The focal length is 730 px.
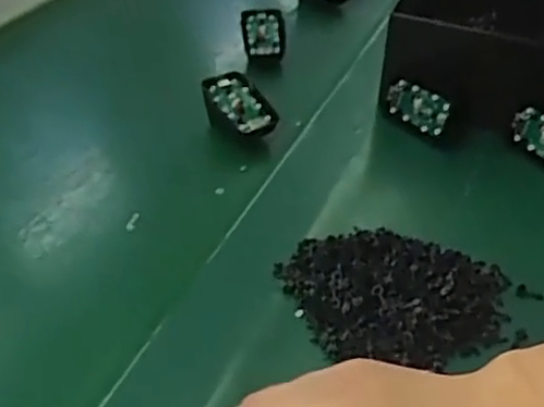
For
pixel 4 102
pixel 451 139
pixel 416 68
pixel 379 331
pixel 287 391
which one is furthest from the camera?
pixel 4 102

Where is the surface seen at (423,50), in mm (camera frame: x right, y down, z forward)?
(137, -138, 651)

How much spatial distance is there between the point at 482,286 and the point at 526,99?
393 mm

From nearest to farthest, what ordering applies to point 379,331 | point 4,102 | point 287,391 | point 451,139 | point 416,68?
point 287,391
point 379,331
point 451,139
point 416,68
point 4,102

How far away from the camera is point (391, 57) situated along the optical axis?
25.70 inches

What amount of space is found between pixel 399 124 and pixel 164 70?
13.31 inches

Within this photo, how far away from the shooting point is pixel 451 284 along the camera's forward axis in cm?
43.8

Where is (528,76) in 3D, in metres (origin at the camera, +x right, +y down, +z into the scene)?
(0.263, -0.130, 0.739)

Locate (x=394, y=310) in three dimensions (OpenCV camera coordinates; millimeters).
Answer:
(72, 63, 424)

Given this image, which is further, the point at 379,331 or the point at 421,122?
the point at 421,122

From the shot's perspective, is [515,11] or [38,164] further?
[38,164]

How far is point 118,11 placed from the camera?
75.6cm

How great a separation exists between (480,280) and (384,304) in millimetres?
71

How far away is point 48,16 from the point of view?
2.363 feet

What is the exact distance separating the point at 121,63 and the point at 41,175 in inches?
7.29

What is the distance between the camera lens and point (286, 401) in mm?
295

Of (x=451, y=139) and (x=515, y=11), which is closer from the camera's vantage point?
(x=451, y=139)

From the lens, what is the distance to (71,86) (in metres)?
0.791

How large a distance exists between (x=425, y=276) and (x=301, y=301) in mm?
80

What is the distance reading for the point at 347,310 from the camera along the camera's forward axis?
1.393 feet

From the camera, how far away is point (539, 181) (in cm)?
55.8

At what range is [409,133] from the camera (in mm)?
587

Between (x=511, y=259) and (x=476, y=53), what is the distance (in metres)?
0.205
